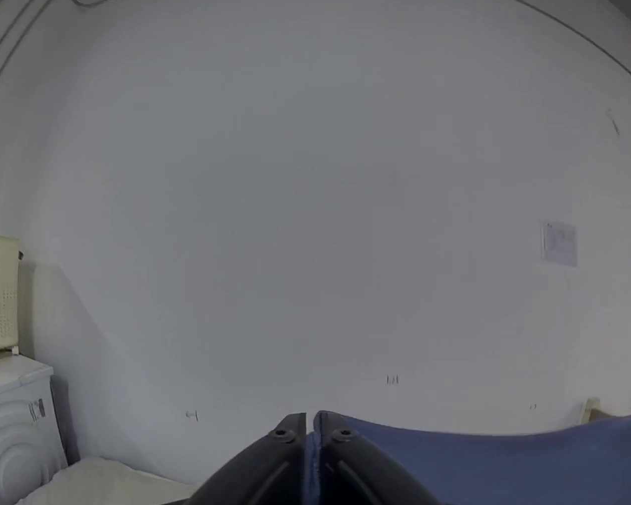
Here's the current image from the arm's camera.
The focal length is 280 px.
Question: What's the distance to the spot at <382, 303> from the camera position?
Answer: 833 millimeters.

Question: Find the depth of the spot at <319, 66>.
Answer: 910 millimeters.

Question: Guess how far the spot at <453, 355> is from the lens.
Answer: 838 millimeters.

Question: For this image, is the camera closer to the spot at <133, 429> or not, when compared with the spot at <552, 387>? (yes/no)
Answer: Yes.

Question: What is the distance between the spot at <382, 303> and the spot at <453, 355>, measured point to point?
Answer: 321 millimeters.

